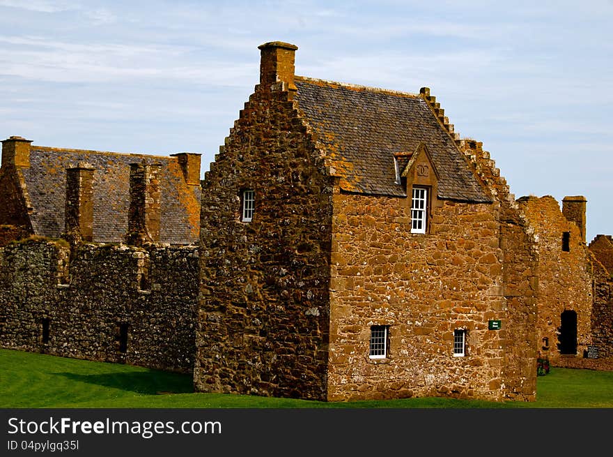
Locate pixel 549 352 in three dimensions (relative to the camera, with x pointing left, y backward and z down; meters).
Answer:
(-10.77, -50.34, 5.48)

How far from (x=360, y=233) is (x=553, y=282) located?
23.1 m

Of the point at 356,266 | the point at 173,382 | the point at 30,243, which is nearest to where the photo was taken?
the point at 356,266

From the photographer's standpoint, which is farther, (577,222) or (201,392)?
(577,222)

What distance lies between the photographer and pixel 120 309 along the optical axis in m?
41.6

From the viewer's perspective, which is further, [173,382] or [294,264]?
[173,382]

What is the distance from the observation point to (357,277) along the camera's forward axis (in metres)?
29.6

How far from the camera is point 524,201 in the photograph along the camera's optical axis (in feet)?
164

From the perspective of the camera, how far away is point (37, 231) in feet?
163

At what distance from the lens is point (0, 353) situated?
44719 mm

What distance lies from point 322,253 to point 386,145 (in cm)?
430

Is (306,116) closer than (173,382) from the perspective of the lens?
Yes

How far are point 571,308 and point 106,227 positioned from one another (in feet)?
69.1

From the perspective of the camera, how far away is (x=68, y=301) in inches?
1735

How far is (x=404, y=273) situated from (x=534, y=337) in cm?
558

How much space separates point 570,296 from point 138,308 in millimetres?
20827

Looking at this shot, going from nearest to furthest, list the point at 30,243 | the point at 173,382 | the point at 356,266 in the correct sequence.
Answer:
the point at 356,266
the point at 173,382
the point at 30,243

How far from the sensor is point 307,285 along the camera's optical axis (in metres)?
29.8

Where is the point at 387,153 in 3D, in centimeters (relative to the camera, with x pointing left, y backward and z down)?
(-225, -3161, -207)

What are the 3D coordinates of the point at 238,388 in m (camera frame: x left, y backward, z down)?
(1.90, -31.86, 4.48)

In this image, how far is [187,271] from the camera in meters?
38.4

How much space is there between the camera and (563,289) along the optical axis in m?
51.1

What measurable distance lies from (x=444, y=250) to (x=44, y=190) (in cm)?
2562
